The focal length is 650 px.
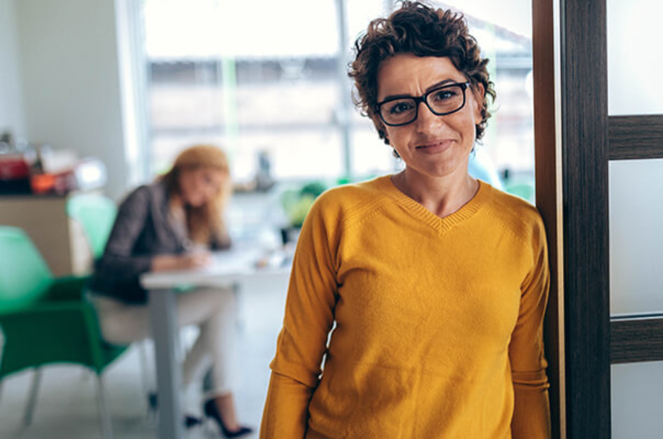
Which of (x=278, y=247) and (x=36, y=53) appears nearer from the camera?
(x=278, y=247)

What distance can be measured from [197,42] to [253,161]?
110 cm

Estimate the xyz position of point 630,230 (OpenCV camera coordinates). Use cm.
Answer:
(48, 2, 103)

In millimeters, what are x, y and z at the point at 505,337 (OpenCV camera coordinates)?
(264, 179, 979)

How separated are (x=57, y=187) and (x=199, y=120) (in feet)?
5.32

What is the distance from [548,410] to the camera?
1.04m

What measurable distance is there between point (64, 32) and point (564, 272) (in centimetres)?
485

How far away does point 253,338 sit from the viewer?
404cm

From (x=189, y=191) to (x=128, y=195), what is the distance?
0.26m

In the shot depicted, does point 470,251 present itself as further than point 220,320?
No

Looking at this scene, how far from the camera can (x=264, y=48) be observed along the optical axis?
548 centimetres

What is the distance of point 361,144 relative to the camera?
18.0ft

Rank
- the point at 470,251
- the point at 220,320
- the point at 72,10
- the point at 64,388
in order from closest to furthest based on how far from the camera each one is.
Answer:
the point at 470,251 → the point at 220,320 → the point at 64,388 → the point at 72,10

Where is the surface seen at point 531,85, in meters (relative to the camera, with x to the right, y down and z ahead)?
(0.33, -0.22, 1.07)

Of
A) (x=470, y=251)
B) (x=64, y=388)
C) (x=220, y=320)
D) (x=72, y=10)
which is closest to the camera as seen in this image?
(x=470, y=251)

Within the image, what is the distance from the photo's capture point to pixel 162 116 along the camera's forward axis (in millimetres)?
5512

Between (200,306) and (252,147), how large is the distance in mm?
2960

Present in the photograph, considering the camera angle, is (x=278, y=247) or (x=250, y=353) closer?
(x=278, y=247)

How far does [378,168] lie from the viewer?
5.46m

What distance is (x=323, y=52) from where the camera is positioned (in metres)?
5.46

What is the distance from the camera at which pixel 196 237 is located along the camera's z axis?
2992mm

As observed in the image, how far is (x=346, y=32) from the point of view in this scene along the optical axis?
525 centimetres

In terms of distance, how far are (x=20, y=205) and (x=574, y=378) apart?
401 centimetres
